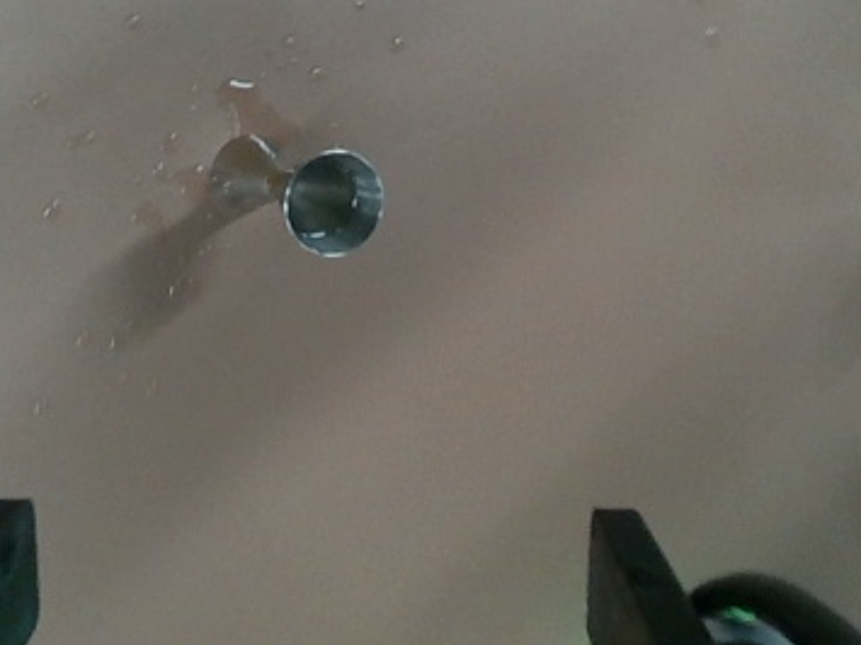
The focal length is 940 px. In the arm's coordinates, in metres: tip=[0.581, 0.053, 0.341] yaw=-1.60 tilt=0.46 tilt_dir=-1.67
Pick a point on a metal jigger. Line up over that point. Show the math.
Metal jigger: pixel (331, 195)
Where the gripper would land: (51, 255)
Gap right in the image ~ 0.107 m
Gap up in the image ~ 0.033 m
Image right, in the arm's axes = (cos(yaw), sin(yaw)) = (cos(-1.60), sin(-1.60)) = (-0.029, -1.000)
Image up, in the arm's axes = (-sin(yaw), cos(yaw)) = (1.000, -0.029)
Move = gap right * image right + gap up * image up = 0.107 * (-0.029, -1.000) + 0.033 * (1.000, -0.029) = (0.030, -0.108) m
Goal = tip + move = (0.581, 0.053) + (0.030, -0.108) = (0.611, -0.055) m
Length of the move = sqrt(0.030**2 + (-0.108)**2) = 0.112 m
Lined up to begin with (within 0.02 m)? 0.112 >= 0.02, so no
